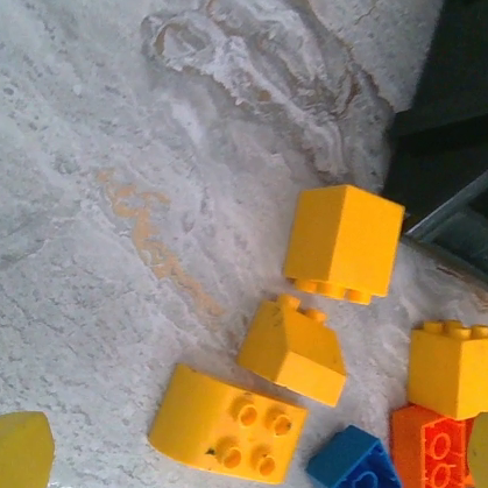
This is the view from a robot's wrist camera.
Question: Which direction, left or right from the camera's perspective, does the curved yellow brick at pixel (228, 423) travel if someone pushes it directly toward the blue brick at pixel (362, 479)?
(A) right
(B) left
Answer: (A)

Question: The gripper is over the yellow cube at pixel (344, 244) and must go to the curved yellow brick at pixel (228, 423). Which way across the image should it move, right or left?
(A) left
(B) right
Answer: (A)

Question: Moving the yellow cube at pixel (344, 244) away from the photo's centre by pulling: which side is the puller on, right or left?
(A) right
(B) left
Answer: (A)

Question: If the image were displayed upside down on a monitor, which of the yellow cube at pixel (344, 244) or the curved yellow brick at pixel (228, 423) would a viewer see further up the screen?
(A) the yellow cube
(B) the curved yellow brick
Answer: (B)

